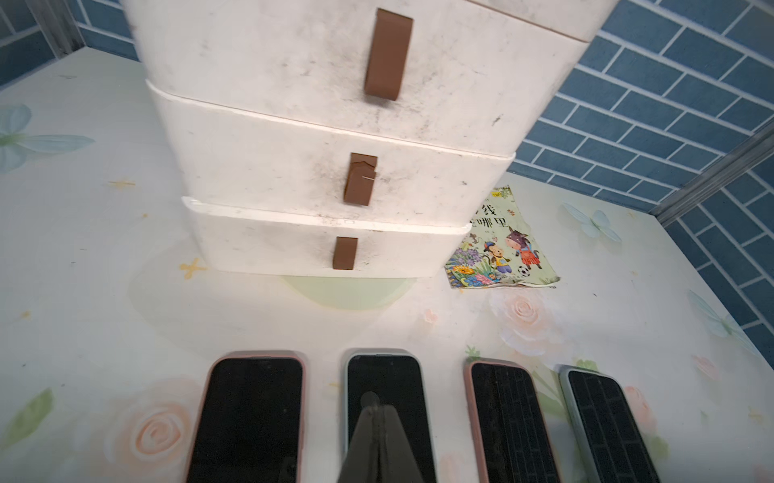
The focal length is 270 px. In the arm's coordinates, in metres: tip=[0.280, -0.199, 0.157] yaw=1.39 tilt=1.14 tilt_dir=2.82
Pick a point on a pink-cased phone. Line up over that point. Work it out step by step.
Pink-cased phone: pixel (243, 354)
Spot straight below the gripper: (320, 449)
Error right in the image: about -0.073 m
Error up in the image: about 0.062 m
Image right, in the arm's axes = (cos(yaw), sin(yaw)) = (cos(1.39), sin(1.39)) = (0.180, 0.984)
Image up, in the arm's axes = (-sin(yaw), cos(yaw)) = (-0.984, 0.180)
Move = error right * image right + error up * image up = -0.073 * (0.180, 0.984) + 0.062 * (-0.984, 0.180) = (-0.074, -0.061) m
New position = tip + move = (0.280, -0.199) + (-0.074, -0.061) = (0.206, -0.260) m
Length of the move = sqrt((-0.074)^2 + (-0.061)^2) = 0.096 m
Lined up to begin with (within 0.02 m)? 0.096 >= 0.02, so no
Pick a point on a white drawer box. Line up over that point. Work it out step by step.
White drawer box: pixel (248, 240)
Spot straight below the gripper: (320, 449)
Error right in the image: about -0.088 m
Error up in the image: about 0.142 m
Image right, in the arm's axes = (cos(yaw), sin(yaw)) = (cos(1.39), sin(1.39)) = (0.180, 0.984)
Image up, in the arm's axes = (-sin(yaw), cos(yaw)) = (-0.984, 0.180)
Move = error right * image right + error up * image up = -0.088 * (0.180, 0.984) + 0.142 * (-0.984, 0.180) = (-0.156, -0.061) m
New position = tip + move = (0.280, -0.199) + (-0.156, -0.061) = (0.124, -0.260) m
Length of the move = sqrt((-0.156)^2 + (-0.061)^2) = 0.168 m
Lined up to begin with (within 0.02 m)? 0.168 >= 0.02, so no
